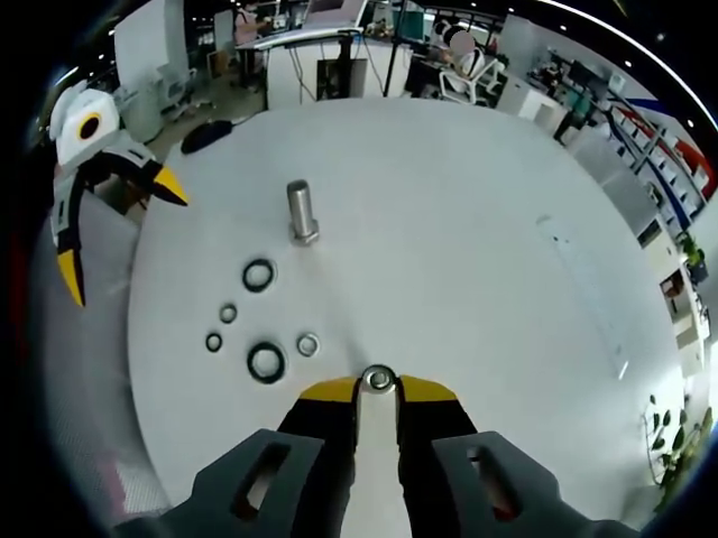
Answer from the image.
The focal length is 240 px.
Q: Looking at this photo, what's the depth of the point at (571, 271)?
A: 257 mm.
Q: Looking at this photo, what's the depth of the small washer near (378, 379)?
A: 118 mm.
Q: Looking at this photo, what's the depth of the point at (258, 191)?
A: 261 mm.
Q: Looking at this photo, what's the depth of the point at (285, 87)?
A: 1257 mm.
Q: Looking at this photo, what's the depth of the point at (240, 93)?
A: 2275 mm.
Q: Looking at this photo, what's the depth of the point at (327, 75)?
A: 1739 mm.
